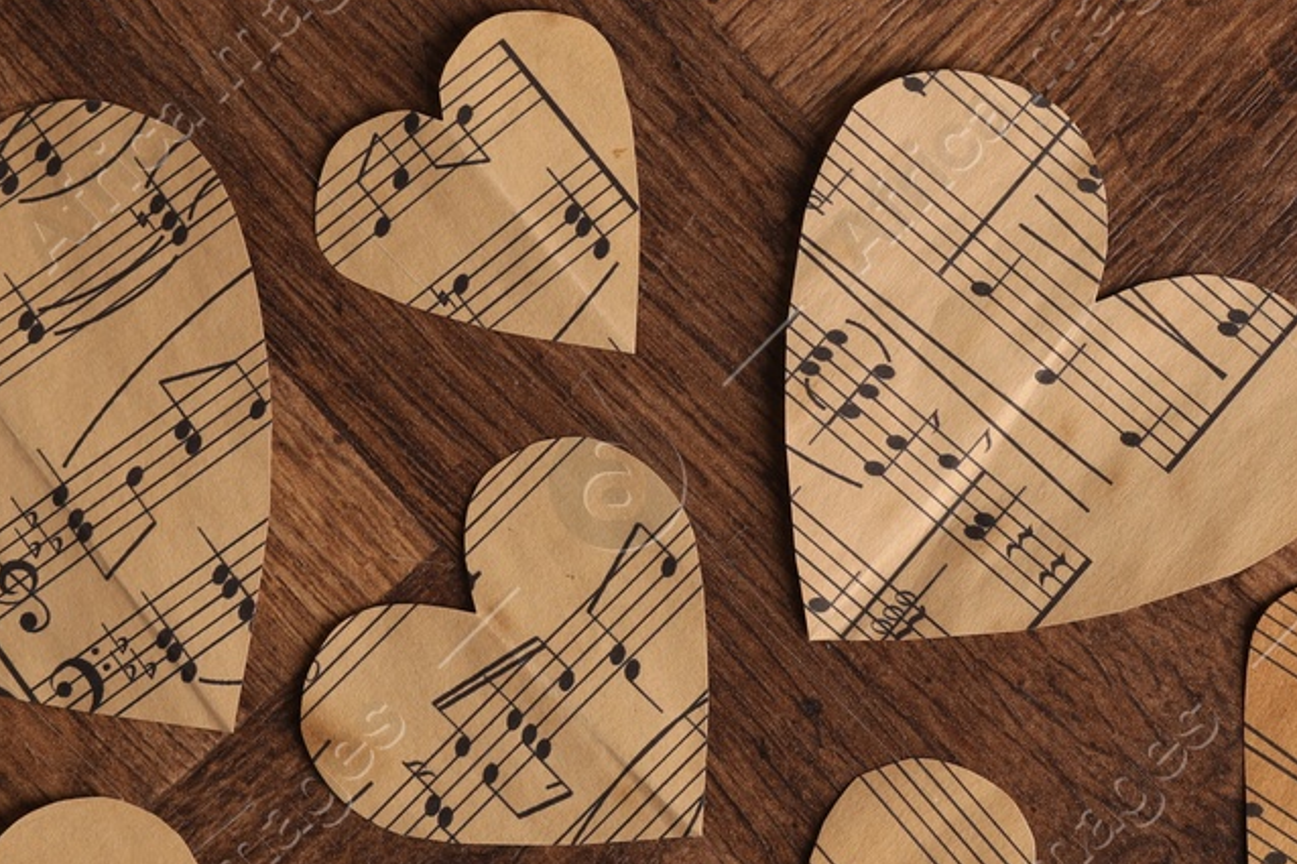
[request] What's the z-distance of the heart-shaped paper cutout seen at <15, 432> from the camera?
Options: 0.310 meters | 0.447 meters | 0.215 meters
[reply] 0.310 meters
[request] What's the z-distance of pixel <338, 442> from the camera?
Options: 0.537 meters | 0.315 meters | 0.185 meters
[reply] 0.315 meters
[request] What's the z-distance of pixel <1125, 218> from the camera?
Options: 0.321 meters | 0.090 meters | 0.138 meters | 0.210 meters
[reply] 0.321 meters
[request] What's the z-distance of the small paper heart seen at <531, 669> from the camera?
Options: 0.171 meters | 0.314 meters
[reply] 0.314 meters
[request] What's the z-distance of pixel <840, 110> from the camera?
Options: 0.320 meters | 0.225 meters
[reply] 0.320 meters
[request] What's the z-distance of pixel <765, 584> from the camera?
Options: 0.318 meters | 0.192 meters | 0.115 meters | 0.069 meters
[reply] 0.318 meters
